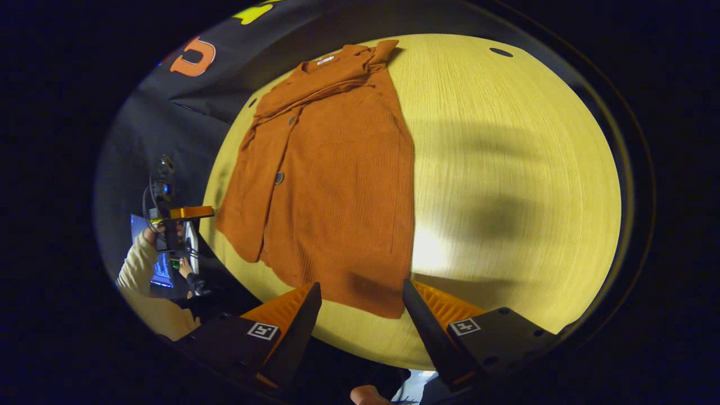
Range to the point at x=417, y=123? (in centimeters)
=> roughly 18.0 cm
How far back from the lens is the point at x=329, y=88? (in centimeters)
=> roughly 23.7 cm
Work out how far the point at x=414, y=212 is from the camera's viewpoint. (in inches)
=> roughly 6.4 in
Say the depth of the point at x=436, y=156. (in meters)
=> roughly 0.162 m
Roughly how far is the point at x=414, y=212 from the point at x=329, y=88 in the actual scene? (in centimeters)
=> roughly 26.2 cm
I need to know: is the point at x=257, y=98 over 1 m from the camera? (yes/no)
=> no
